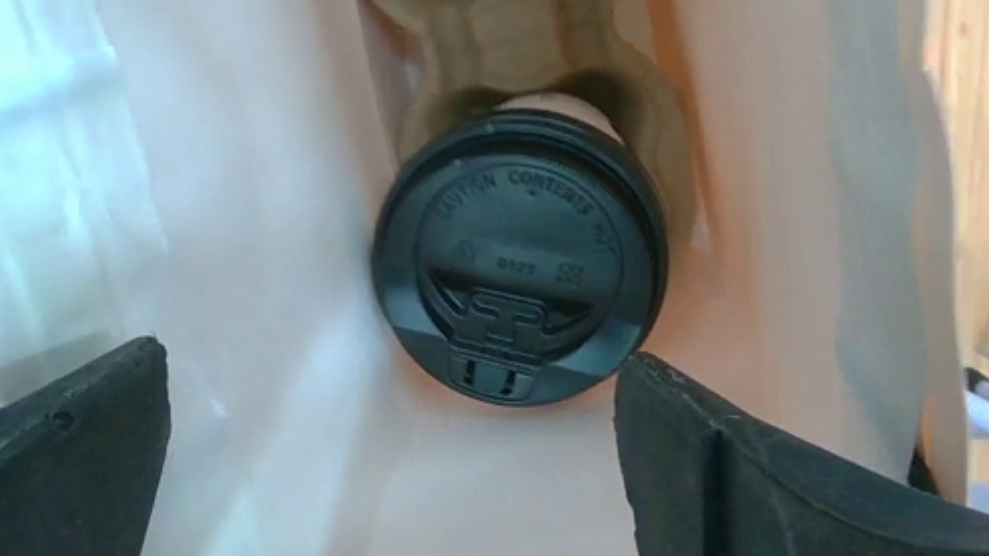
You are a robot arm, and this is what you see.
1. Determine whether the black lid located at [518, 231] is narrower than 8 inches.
Yes.
